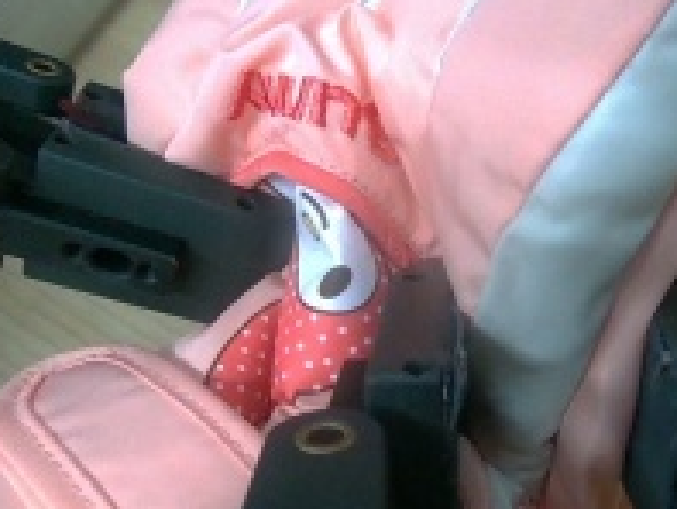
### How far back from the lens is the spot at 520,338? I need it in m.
0.080 m

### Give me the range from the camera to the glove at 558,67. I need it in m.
0.069 m

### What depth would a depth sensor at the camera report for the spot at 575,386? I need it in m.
0.084 m

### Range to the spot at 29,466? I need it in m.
0.083 m

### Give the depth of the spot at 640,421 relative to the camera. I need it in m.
0.082 m

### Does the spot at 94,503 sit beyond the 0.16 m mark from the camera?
nope

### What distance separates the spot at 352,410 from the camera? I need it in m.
0.071 m

